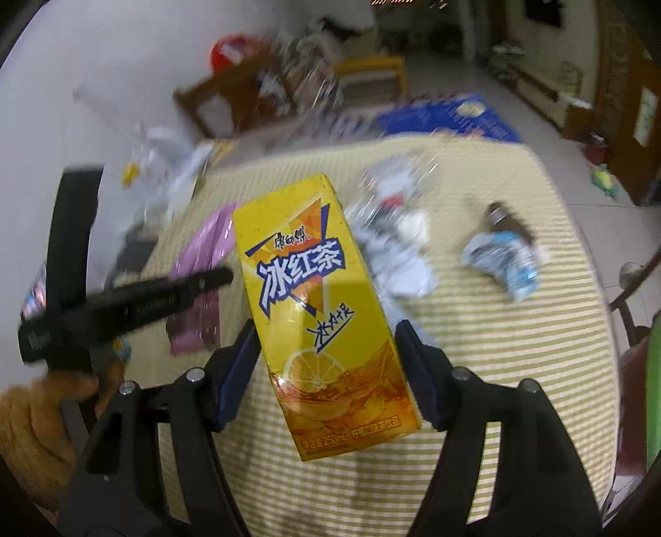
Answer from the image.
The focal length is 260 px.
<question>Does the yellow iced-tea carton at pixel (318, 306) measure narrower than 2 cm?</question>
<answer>No.</answer>
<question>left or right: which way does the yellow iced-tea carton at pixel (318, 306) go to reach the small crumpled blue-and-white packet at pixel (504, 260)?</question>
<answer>right</answer>
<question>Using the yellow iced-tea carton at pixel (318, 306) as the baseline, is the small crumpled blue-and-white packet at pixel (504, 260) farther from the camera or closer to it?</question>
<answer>farther</answer>
